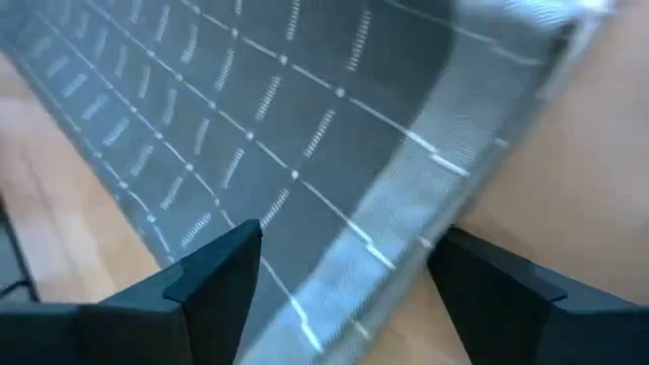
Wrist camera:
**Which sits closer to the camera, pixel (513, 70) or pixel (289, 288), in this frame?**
pixel (513, 70)

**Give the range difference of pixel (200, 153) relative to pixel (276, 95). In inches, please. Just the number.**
1.1

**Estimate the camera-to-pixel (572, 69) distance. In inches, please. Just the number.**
3.3

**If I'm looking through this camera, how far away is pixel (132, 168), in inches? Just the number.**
7.7

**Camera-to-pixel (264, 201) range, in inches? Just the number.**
5.5

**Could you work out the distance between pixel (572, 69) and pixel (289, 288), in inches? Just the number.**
4.5

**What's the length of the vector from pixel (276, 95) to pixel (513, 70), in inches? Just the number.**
3.4

